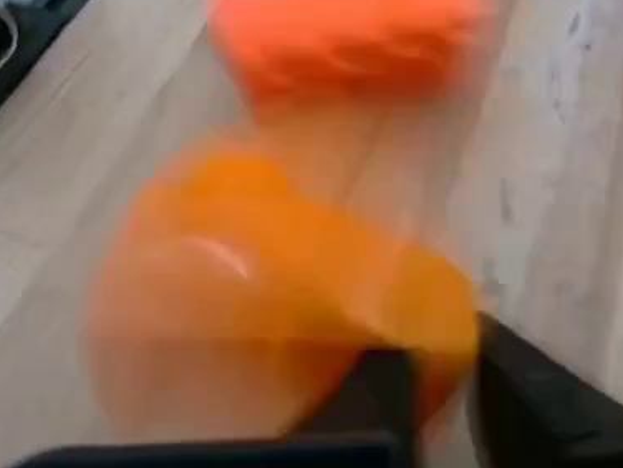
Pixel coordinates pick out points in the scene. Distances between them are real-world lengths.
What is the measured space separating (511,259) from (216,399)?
6.8 cm

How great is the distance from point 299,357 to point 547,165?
0.075 metres

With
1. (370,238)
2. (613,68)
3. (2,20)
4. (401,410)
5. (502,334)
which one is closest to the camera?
(401,410)

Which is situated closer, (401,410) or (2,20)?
(401,410)

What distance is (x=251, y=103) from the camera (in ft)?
0.478

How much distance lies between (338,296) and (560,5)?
11.1 cm

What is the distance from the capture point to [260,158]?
0.136 m

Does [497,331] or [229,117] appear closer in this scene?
[497,331]

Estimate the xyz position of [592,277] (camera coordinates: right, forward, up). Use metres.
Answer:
(0.061, 0.110, -0.010)

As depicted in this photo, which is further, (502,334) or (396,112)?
(396,112)

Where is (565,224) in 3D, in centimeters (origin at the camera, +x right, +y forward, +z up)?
(5.8, 11.6, 0.2)

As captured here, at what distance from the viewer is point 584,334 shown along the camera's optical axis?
105 mm

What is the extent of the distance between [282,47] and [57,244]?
0.071m

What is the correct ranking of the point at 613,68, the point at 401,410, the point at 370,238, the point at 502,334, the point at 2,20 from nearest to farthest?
the point at 401,410, the point at 502,334, the point at 370,238, the point at 613,68, the point at 2,20

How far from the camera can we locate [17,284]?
0.438ft

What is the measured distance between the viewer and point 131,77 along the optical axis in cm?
15.6

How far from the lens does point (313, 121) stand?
0.140 m

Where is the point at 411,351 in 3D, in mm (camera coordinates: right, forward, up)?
(16, 83, -18)

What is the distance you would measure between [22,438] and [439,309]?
0.288ft

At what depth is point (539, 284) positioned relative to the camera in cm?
11.1

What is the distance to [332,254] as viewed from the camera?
104 mm

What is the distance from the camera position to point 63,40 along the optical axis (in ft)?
0.547

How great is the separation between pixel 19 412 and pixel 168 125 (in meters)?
0.074
